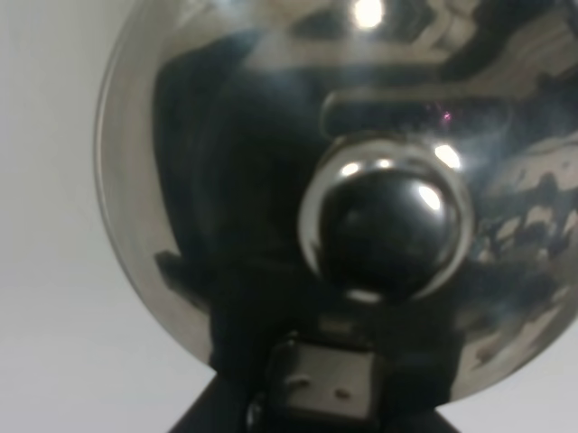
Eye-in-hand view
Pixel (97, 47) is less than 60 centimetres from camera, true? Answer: yep
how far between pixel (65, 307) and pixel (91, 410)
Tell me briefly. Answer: It's about 5.1 centimetres.
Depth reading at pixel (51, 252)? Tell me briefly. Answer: Around 26.4 centimetres.
